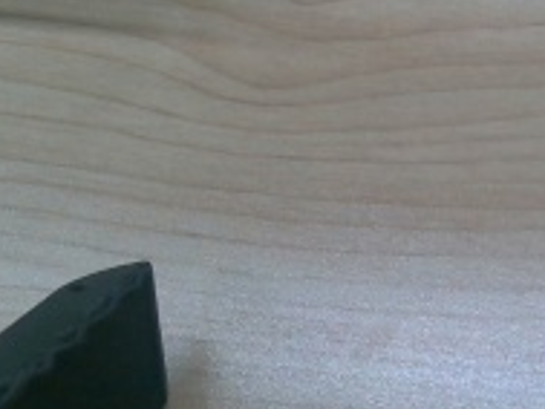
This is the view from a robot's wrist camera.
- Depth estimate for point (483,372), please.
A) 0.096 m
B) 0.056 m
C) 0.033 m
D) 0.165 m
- A)
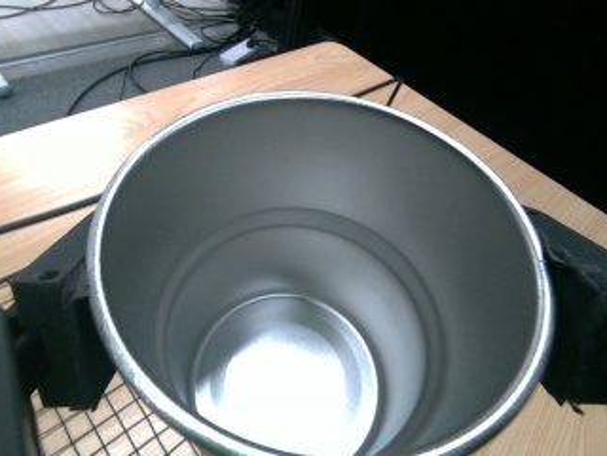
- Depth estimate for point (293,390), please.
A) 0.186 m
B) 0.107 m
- B)
